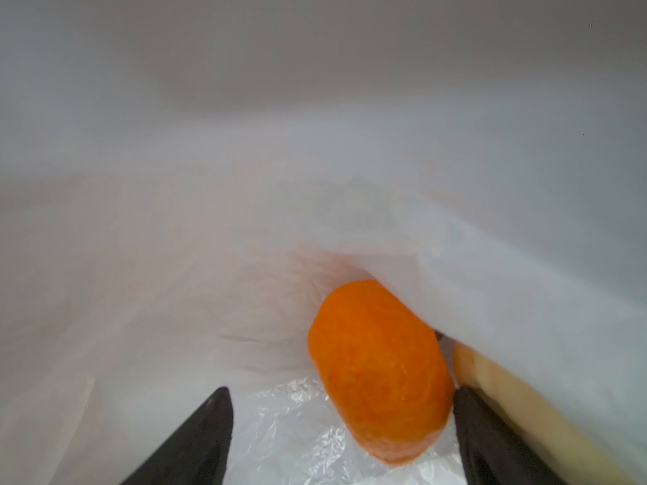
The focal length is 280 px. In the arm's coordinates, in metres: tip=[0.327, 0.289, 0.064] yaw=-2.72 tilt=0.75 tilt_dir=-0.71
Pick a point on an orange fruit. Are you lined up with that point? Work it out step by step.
Orange fruit: at (378, 366)
Spot straight below the gripper: (345, 404)
Error right in the picture ≈ 0.011 m
Error up in the picture ≈ 0.013 m
Picture right, in the arm's axes = (cos(yaw), sin(yaw)) = (cos(-2.72), sin(-2.72)) = (-0.912, -0.409)
Picture up, in the arm's axes = (-sin(yaw), cos(yaw)) = (0.409, -0.912)
Move = error right * picture right + error up * picture up = 0.011 * (-0.912, -0.409) + 0.013 * (0.409, -0.912) = (-0.005, -0.016) m
Target = tip + move = (0.327, 0.289) + (-0.005, -0.016) = (0.322, 0.273) m
Distance to move = sqrt((-0.005)^2 + (-0.016)^2) = 0.017 m
Lined up (within 0.02 m)? 0.017 < 0.02, so yes
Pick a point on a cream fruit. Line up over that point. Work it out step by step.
Cream fruit: at (511, 397)
Spot straight below the gripper: (345, 404)
Error right in the picture ≈ 0.049 m
Error up in the picture ≈ 0.007 m
Picture right, in the arm's axes = (cos(yaw), sin(yaw)) = (cos(-2.72), sin(-2.72)) = (-0.912, -0.409)
Picture up, in the arm's axes = (-sin(yaw), cos(yaw)) = (0.409, -0.912)
Move = error right * picture right + error up * picture up = 0.049 * (-0.912, -0.409) + 0.007 * (0.409, -0.912) = (-0.042, -0.026) m
Target = tip + move = (0.327, 0.289) + (-0.042, -0.026) = (0.285, 0.263) m
Distance to move = sqrt((-0.042)^2 + (-0.026)^2) = 0.049 m
Lined up to begin with (within 0.02 m)? 0.049 >= 0.02, so no
